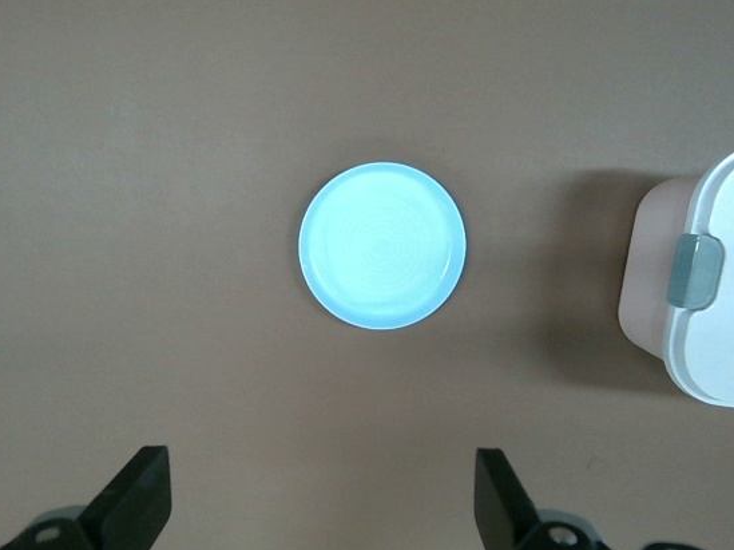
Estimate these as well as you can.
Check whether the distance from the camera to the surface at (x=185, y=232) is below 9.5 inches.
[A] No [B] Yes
[A] No
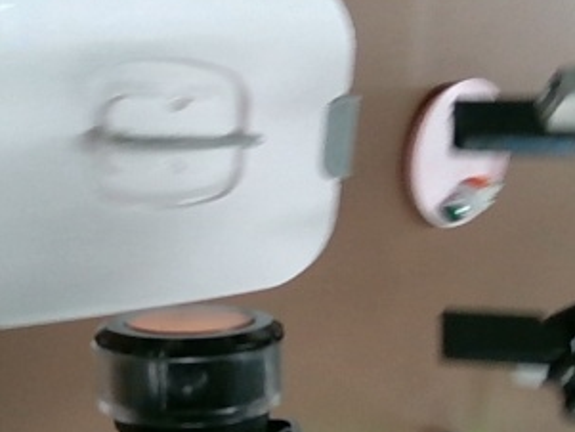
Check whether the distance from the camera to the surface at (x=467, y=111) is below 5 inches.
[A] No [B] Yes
[A] No
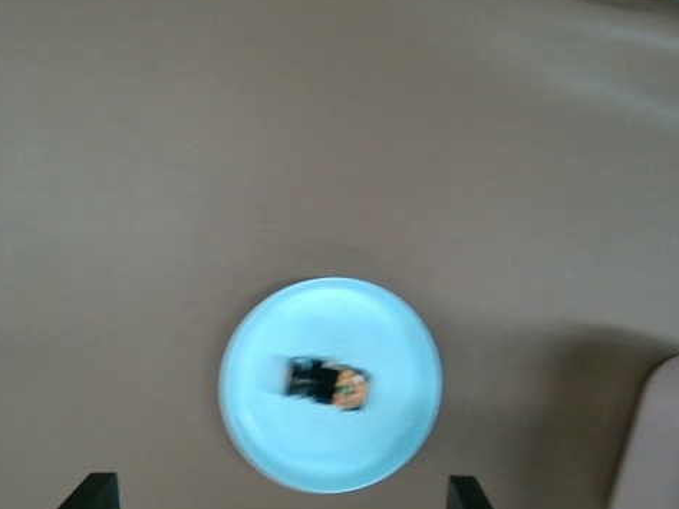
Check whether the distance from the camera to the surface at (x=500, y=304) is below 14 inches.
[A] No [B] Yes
[A] No
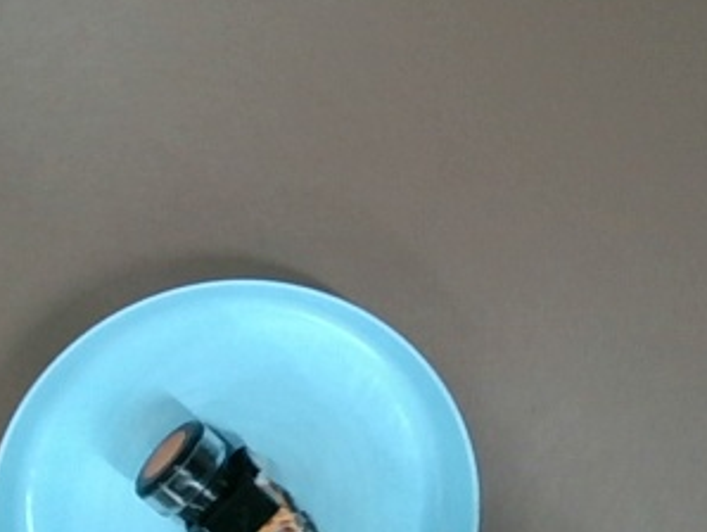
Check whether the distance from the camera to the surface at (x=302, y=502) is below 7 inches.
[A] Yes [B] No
[B] No
